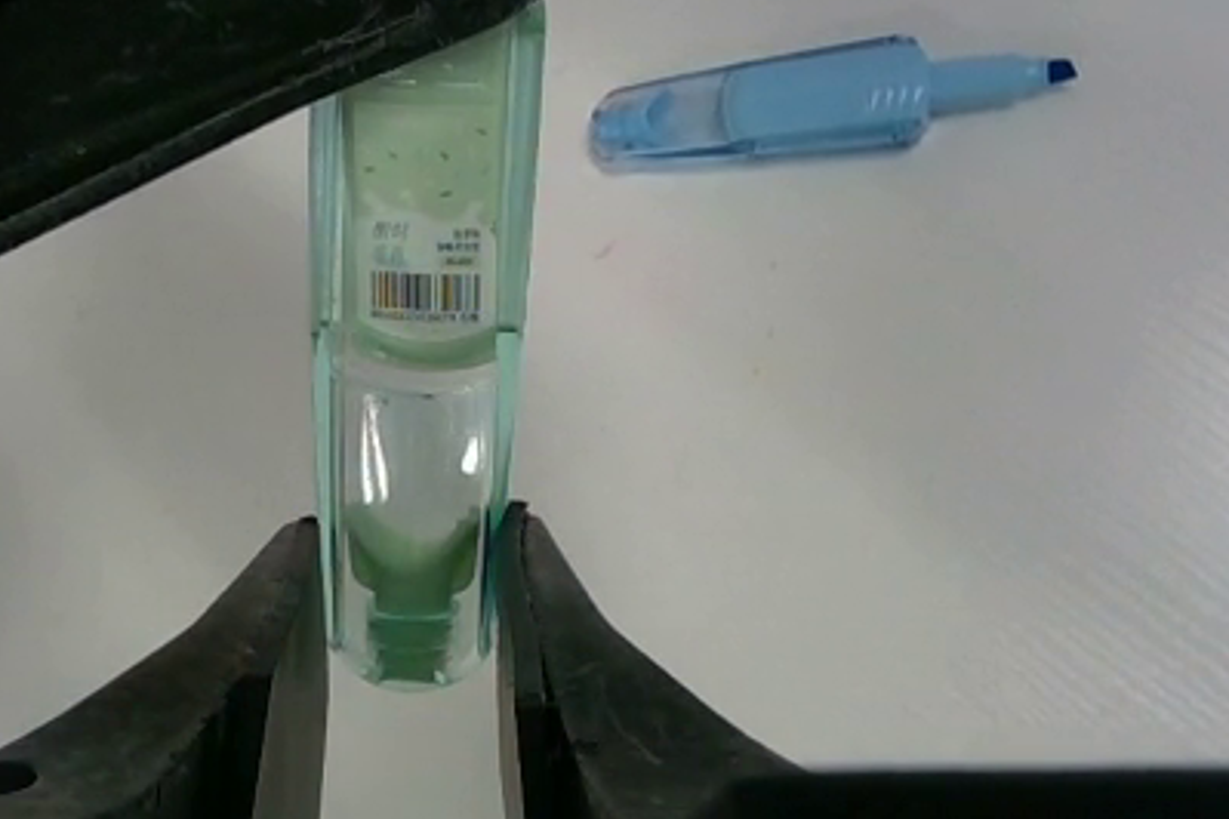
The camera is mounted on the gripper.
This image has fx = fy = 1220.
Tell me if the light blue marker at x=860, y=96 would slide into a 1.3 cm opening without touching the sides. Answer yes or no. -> no
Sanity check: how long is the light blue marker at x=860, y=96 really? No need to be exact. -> approx. 11 cm
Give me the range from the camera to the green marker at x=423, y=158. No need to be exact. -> approx. 13 cm
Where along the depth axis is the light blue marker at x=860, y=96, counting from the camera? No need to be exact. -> approx. 29 cm
